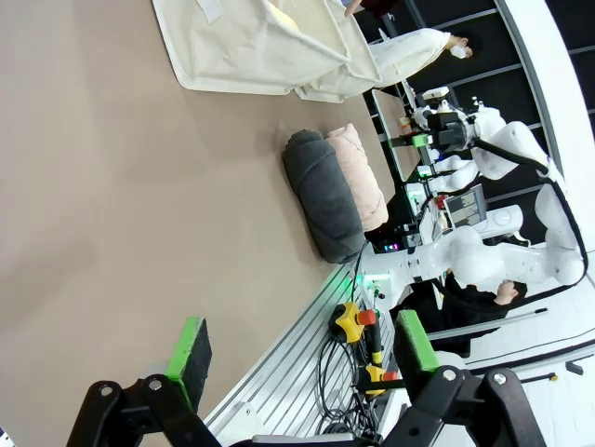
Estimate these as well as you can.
Is the dark grey towel seen at x=314, y=174 small enough across to fit a 20 cm opening? yes
What depth does the camera see the dark grey towel seen at x=314, y=174 at? 48.2 cm
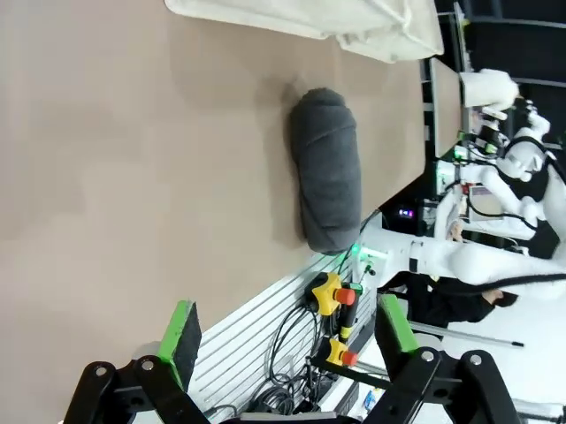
What depth does the camera see the dark grey towel seen at x=321, y=121 at? 35.2 cm
